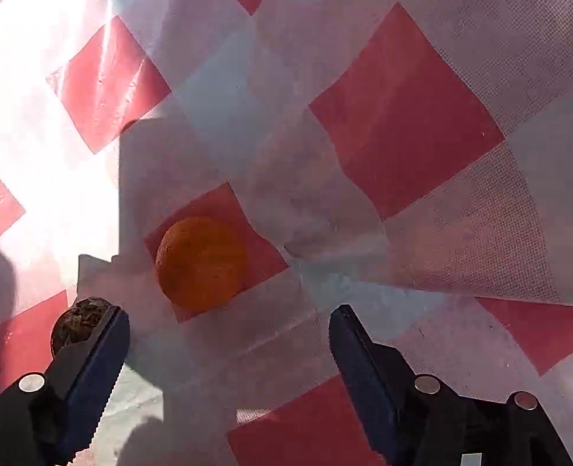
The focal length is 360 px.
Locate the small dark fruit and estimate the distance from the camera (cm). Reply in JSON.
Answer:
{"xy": [83, 321], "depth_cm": 13.3}

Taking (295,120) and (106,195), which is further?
(106,195)

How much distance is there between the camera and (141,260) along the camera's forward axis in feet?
0.580

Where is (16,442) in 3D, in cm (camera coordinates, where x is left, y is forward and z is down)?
(5.1, 4.7, 4.3)

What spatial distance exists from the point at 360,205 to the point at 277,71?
0.215 feet

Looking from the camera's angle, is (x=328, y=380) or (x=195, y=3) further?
(x=195, y=3)

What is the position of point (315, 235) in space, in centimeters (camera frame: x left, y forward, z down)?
(-1.3, 15.5, 0.1)

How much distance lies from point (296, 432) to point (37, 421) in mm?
88

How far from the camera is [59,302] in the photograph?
0.556ft

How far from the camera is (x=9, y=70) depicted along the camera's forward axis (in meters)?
0.137

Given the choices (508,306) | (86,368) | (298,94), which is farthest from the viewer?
(298,94)

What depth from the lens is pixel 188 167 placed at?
0.564 feet

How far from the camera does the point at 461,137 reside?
0.097 metres

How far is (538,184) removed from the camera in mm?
81

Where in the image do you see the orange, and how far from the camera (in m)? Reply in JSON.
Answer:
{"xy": [203, 264], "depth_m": 0.135}

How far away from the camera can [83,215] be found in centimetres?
17.9

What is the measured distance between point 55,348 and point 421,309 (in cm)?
15.4

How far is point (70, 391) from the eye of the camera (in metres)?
0.067

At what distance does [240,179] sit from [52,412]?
12.9 cm
